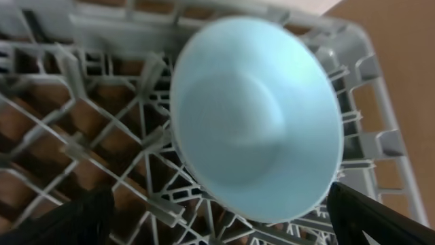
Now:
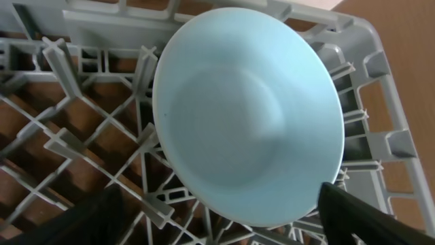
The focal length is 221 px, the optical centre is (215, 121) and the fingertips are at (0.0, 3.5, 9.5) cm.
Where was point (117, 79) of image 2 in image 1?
[120, 82]
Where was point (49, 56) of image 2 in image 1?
[63, 62]
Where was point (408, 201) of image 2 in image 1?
[397, 196]
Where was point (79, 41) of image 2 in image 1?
[83, 44]
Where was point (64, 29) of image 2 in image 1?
[69, 33]
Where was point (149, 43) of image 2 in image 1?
[154, 47]
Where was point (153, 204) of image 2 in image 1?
[159, 204]
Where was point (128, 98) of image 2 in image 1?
[131, 100]
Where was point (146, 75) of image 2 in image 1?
[152, 79]
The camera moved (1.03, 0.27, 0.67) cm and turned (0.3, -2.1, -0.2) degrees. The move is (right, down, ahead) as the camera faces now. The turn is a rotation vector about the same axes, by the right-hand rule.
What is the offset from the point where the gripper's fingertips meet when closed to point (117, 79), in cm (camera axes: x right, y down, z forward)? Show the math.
Same point in image 1: (120, 82)
Lens distortion: small
With the camera's turn undone = (120, 82) rotated by (-0.3, 2.1, 0.2) degrees = (130, 83)
Disparity in x = 130 - 117 = 13 px
Pixels from centre = 130 - 215 = -85 px
Depth = (focal length * move right - pixels from centre * move ahead) / disparity = (221 * 1.03 - (-85) * 0.67) / 13 = (227.63 - (-56.95)) / 13 = 284.58 / 13 = 21.9 cm
Right of the camera = (x - centre x) * depth / focal length = (117 - 215) * 21.9 / 221 = -9.7 cm
Down from the camera = (y - centre y) * depth / focal length = (79 - 121) * 21.9 / 221 = -4.2 cm
From the fingertips = (right, down, depth) - fingertips = (-9.7, -4.2, 21.9) - (0.0, 3.5, 9.5) = (-9.7, -7.7, 12.4) cm
If I closed now, would that point be between the fingertips? no
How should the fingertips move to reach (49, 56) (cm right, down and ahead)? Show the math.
Same point in image 1: (63, 62)
Lens distortion: small
With the camera's turn undone = (63, 62) rotated by (-0.3, 2.1, 0.2) degrees = (75, 64)
Disparity in x = 75 - 49 = 26 px
Pixels from centre = 75 - 215 = -140 px
Depth = (focal length * move right - pixels from centre * move ahead) / disparity = (221 * 1.03 - (-140) * 0.67) / 26 = (227.63 - (-93.8)) / 26 = 321.43 / 26 = 12.4 cm
Right of the camera = (x - centre x) * depth / focal length = (49 - 215) * 12.4 / 221 = -9.3 cm
Down from the camera = (y - centre y) * depth / focal length = (56 - 121) * 12.4 / 221 = -3.6 cm
From the fingertips = (right, down, depth) - fingertips = (-9.3, -3.6, 12.4) - (0.0, 3.5, 9.5) = (-9.3, -7.1, 2.9) cm
If I closed now, would that point be between the fingertips? no
